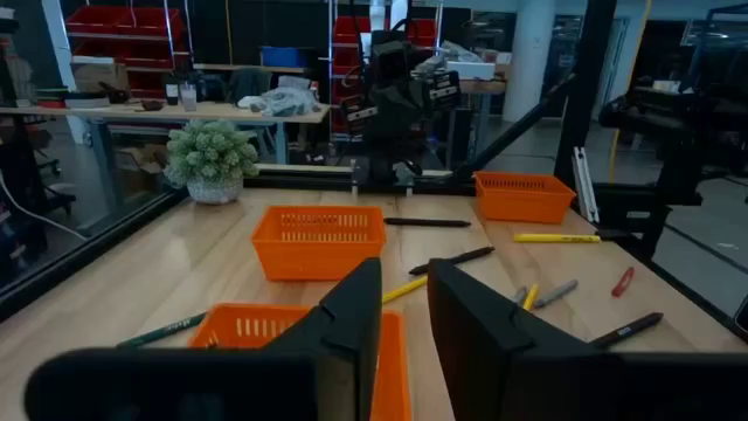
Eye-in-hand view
Do the gripper's fingertips sit more than 800 millimeters away from the black pen seen at [643, 323], measured in a straight line?
no
Which direction, right or left, takes the gripper farther from the yellow pencil seen at [533, 288]?
left
Considering only up and down in the image, which one takes the gripper away from the yellow pencil seen at [533, 288]?
up
